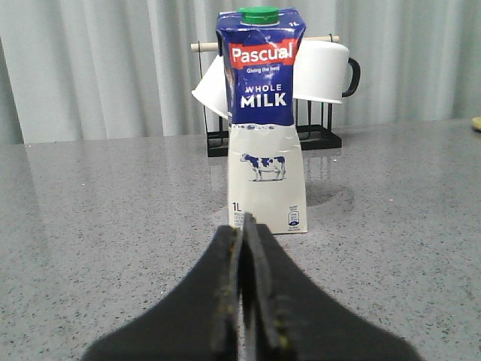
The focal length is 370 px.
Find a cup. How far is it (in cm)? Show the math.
Pixel: (321, 62)
Edges: (323, 101), (330, 42)
Size in the image = sqrt((330 - 323)^2 + (101 - 42)^2) = 59 px
Real size: about 8.6 cm
Depth = focal length * real size / size in the image = 370 * 8.6 / 59 = 53.9 cm
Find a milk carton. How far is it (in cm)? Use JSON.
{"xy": [259, 37], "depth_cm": 29.2}
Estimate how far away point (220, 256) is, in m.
0.09
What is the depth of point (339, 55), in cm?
55.1
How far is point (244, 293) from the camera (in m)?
0.10
